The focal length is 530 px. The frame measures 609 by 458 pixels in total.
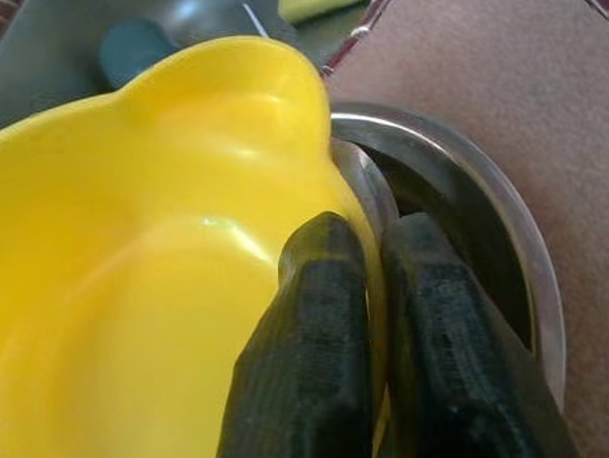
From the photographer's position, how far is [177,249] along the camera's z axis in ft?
0.48

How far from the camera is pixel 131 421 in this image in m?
0.14

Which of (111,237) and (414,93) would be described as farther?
(414,93)

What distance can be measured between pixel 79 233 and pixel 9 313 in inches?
1.06

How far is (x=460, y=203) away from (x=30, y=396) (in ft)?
0.42

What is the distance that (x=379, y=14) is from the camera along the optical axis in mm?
217

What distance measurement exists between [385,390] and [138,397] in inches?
3.37

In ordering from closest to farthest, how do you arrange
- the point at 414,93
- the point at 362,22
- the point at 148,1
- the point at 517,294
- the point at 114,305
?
the point at 517,294 → the point at 114,305 → the point at 414,93 → the point at 362,22 → the point at 148,1

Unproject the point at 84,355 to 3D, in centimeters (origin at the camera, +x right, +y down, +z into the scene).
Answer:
(-5.9, 3.4, 14.3)

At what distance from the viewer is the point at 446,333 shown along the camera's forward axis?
6.3cm

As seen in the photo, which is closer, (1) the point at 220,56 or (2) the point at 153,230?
(1) the point at 220,56

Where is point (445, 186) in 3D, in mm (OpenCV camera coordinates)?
(41, -12, 150)

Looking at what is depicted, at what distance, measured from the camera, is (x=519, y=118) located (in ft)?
0.53

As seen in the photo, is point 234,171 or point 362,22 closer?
point 234,171

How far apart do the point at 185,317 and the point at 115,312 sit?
0.067 ft

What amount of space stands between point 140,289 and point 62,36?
45.6cm

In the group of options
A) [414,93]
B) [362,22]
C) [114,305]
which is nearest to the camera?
[114,305]

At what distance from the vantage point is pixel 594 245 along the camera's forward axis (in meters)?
0.14

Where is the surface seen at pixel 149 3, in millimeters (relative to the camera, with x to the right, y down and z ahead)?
(-170, -248, 562)

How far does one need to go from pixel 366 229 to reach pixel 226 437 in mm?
46

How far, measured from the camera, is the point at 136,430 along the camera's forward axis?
13.5cm

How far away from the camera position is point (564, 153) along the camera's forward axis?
150 millimetres

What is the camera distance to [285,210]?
13.1 centimetres
